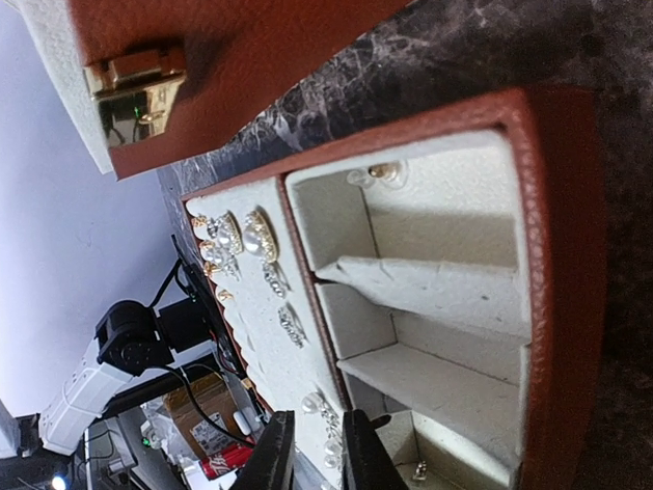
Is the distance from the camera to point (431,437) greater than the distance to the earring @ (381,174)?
Yes.
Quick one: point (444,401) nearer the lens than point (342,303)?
Yes.
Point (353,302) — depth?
Approximately 8.8 cm.
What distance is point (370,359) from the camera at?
Approximately 8.6 cm.
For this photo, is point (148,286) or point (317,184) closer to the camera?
Point (317,184).
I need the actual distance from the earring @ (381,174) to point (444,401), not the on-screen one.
Approximately 4.8 cm.
